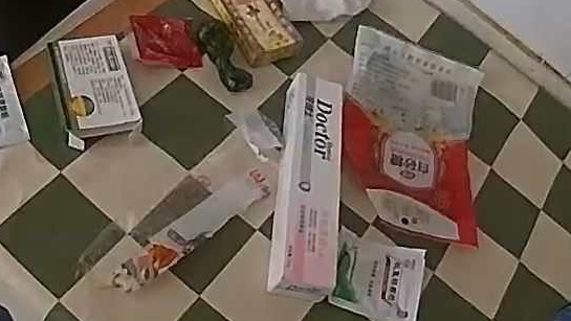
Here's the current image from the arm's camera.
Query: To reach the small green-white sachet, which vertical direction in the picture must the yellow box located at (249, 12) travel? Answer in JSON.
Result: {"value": "down"}
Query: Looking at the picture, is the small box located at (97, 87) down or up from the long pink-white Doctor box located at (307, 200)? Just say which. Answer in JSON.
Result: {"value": "up"}
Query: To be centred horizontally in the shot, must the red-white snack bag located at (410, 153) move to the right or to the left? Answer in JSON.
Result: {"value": "left"}
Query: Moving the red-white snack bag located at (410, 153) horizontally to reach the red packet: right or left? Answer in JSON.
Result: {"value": "left"}
